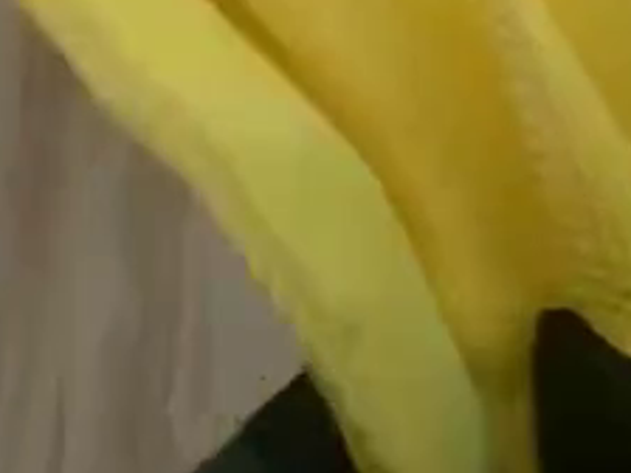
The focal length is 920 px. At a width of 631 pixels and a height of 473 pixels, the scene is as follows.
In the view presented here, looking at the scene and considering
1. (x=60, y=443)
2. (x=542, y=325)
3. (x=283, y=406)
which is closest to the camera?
(x=283, y=406)

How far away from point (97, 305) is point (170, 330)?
1.2 cm

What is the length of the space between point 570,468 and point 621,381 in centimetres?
1.2

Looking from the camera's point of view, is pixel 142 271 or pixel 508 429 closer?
pixel 508 429

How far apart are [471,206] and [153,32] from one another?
5.0 centimetres

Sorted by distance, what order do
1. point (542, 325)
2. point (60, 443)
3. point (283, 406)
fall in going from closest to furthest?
1. point (283, 406)
2. point (542, 325)
3. point (60, 443)

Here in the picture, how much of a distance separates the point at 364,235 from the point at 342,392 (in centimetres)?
3.3

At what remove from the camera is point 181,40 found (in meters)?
0.126

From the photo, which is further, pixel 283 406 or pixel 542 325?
pixel 542 325

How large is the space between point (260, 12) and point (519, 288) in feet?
0.174

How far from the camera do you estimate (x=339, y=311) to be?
0.337 ft

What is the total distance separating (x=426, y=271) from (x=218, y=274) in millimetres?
31

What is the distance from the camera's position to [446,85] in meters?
0.122

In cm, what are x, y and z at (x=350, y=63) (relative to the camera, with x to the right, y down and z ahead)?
(0.5, -2.4, 12.5)

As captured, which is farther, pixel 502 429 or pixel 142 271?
pixel 142 271

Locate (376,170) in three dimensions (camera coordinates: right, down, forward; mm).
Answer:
(8, -9, 120)

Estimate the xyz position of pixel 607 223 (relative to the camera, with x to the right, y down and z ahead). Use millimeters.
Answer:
(36, -2, 111)

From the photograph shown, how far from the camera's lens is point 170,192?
0.439ft

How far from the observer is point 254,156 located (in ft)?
0.378

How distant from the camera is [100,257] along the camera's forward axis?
0.444 ft

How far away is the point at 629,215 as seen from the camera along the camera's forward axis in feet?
0.363

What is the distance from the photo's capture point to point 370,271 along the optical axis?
109 millimetres

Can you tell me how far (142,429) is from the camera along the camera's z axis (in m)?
0.128
